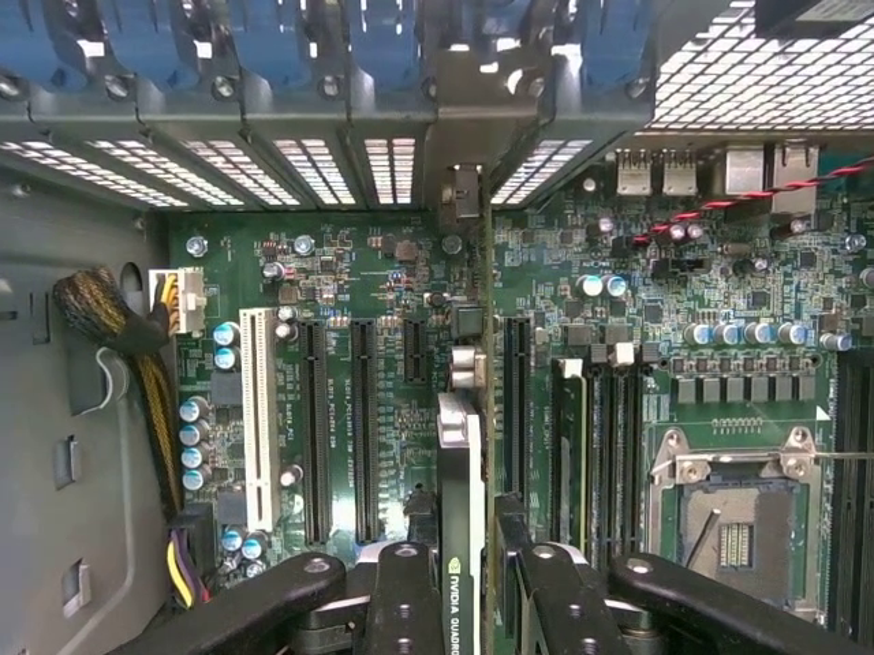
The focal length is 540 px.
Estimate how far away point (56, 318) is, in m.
0.153
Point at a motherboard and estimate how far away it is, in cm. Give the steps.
Position in the image: (669, 362)
Edges: (180, 396), (863, 404)
Size in pixels = sqrt((863 - 180)^2 + (404 - 396)^2) = 683 px
Real size ≈ 28.4 cm
Depth = focal length * real size / size in pixels = 540 * 28.4 / 683 = 22.5 cm
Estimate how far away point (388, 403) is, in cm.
21.9
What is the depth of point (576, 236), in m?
0.219
